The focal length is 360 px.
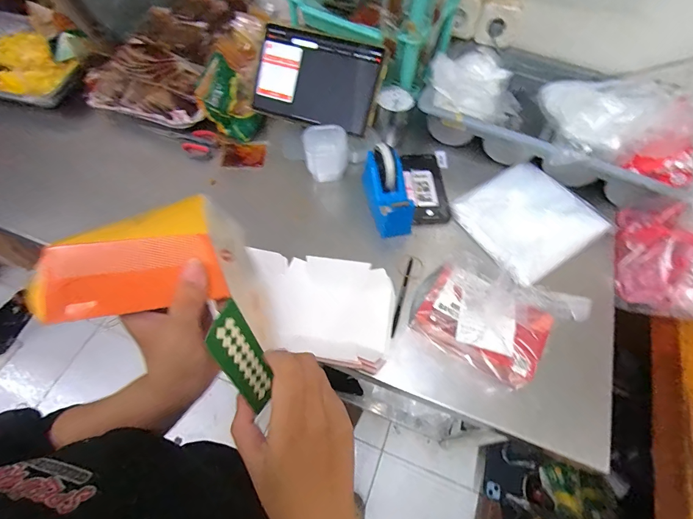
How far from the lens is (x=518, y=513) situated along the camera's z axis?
1042 millimetres

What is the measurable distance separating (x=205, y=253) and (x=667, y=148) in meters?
0.79

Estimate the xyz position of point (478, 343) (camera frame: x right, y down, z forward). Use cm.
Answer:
(18.5, 11.9, 50.4)

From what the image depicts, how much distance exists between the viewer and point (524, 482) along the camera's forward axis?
3.475 ft

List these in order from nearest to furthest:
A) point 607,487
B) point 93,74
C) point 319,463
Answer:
1. point 319,463
2. point 93,74
3. point 607,487

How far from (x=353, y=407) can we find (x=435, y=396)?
33.35 inches

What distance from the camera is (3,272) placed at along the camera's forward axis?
5.461ft

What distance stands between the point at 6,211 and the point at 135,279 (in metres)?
1.35

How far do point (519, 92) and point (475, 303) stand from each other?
0.58 m

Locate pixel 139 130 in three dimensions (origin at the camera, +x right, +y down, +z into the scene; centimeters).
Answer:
(-48.5, -30.3, 84.1)

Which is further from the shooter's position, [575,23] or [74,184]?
[74,184]

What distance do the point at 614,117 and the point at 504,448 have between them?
955 millimetres

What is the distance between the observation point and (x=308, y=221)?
806 mm

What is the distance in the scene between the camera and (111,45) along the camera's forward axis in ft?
2.86

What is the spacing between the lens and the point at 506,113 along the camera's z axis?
28.43 inches

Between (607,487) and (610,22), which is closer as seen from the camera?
(610,22)

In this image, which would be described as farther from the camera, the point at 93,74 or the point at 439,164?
the point at 93,74

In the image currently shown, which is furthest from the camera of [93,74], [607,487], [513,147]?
[607,487]

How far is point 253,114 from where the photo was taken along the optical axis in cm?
79.1

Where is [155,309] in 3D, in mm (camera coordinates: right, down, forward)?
(-125, 33, 235)

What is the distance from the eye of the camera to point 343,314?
58.7cm

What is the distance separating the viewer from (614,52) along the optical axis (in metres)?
0.78

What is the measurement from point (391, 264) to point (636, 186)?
1.487 feet
